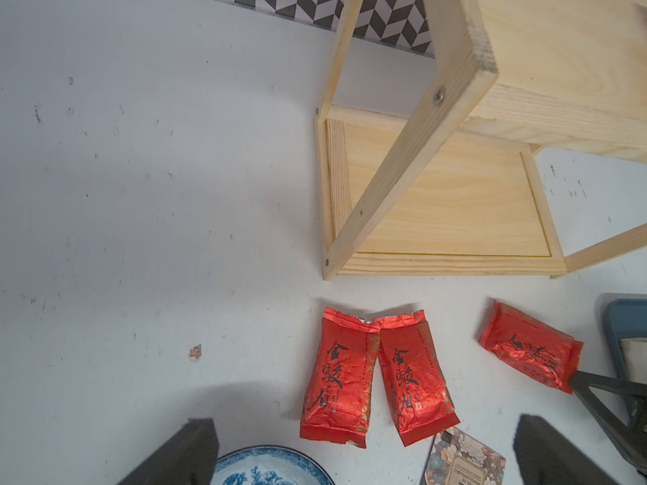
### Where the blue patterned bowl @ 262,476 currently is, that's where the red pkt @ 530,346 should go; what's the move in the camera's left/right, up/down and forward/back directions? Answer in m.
0.248 m to the left, 0.061 m down, 0.093 m back.

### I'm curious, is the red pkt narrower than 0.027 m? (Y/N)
N.

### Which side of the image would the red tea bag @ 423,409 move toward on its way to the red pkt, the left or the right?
Right.

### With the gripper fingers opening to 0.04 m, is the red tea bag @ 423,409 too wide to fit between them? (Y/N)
Y.

